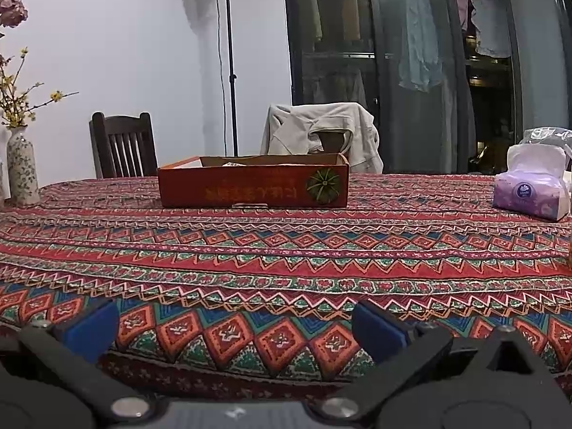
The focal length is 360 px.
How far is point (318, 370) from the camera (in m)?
0.201
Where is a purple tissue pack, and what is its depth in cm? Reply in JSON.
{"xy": [533, 189], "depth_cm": 43.6}
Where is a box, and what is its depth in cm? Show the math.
Pixel: (314, 180)
Edge pixels: (158, 180), (348, 180)
Span in pixels = 348 - 158 = 190 px
Physical span ≈ 32.8 cm
Depth = focal length * physical span / span in pixels = 360 * 32.8 / 190 = 62.1 cm
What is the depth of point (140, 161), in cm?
148.8
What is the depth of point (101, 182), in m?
1.025
